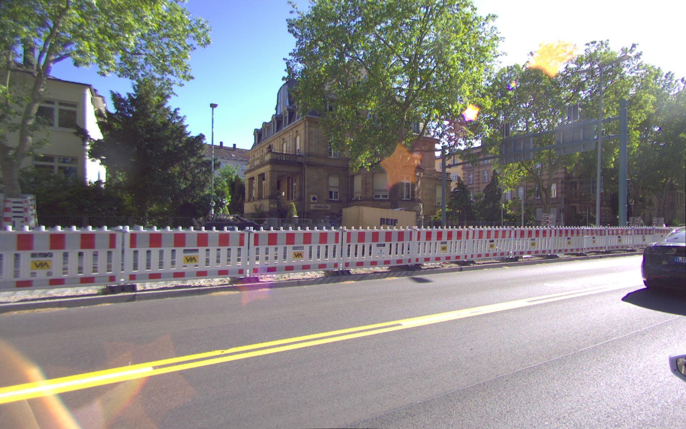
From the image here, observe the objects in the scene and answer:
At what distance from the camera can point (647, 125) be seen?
43155mm

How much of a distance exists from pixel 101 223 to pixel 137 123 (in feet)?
20.8

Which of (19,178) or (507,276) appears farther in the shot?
(19,178)

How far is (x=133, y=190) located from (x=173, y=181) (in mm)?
2671

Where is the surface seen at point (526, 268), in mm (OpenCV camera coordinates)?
(5270, 1440, 10225)

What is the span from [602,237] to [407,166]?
1969 cm

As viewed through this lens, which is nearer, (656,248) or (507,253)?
(656,248)

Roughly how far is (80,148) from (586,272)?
28.1 metres

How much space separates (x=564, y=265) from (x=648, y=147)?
2212 inches

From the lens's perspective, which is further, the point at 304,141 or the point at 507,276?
the point at 304,141

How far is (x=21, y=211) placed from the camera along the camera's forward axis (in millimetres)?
15156

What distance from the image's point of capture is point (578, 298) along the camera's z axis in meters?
6.62

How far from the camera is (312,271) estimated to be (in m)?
10.3

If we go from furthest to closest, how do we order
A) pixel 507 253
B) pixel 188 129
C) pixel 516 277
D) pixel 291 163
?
1. pixel 291 163
2. pixel 188 129
3. pixel 507 253
4. pixel 516 277

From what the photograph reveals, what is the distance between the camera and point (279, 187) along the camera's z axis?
39662 millimetres

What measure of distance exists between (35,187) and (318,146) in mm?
21201

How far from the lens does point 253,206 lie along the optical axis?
108 feet

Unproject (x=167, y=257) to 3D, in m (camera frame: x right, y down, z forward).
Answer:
(-8.47, 1.85, 16.70)

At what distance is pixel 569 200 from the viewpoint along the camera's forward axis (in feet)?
177

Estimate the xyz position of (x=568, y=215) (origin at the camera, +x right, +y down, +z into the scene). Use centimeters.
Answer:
(3403, -18, 5359)

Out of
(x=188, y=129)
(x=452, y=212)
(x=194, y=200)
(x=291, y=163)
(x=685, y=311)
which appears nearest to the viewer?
(x=685, y=311)

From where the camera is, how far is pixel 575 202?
53312 mm

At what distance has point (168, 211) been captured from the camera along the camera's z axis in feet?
83.7
